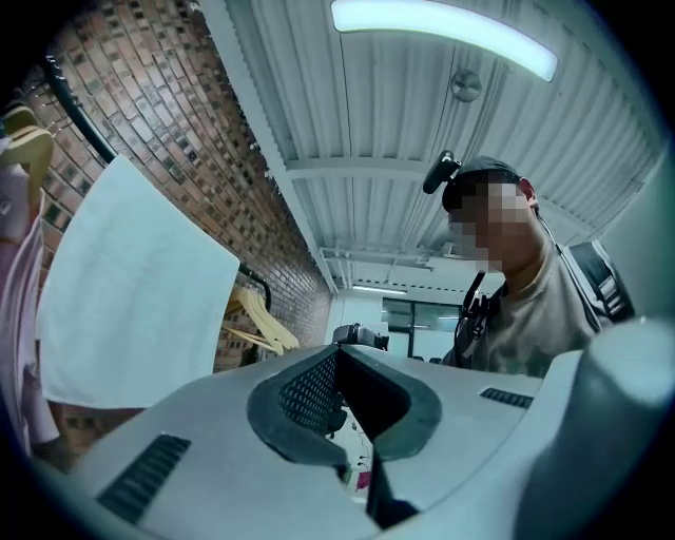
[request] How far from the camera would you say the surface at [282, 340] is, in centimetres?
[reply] 42.4 centimetres
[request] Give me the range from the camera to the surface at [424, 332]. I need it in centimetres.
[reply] 399.6 centimetres
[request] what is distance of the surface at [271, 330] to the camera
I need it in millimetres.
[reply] 439 millimetres
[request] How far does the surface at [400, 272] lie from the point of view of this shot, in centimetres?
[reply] 350.2 centimetres
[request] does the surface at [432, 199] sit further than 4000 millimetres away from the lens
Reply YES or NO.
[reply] NO
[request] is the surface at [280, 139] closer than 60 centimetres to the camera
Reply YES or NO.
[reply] NO
